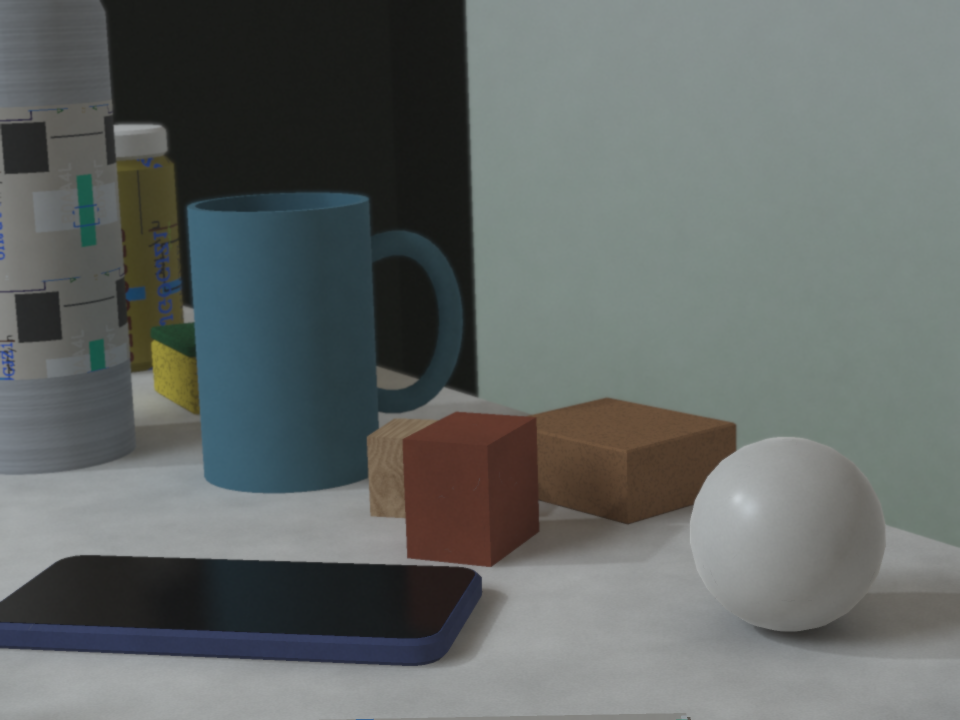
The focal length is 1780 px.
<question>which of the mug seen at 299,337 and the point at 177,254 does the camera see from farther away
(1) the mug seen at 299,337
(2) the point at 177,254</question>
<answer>2</answer>
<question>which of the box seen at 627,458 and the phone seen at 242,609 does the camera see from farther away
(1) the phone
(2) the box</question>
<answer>2</answer>
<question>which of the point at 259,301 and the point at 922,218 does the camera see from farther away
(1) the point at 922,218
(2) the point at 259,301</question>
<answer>1</answer>
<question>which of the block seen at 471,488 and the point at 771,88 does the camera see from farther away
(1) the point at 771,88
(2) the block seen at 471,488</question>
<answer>1</answer>
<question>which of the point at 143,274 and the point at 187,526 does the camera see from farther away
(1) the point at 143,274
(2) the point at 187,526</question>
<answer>1</answer>
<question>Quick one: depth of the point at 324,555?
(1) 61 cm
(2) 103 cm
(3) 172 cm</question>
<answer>1</answer>
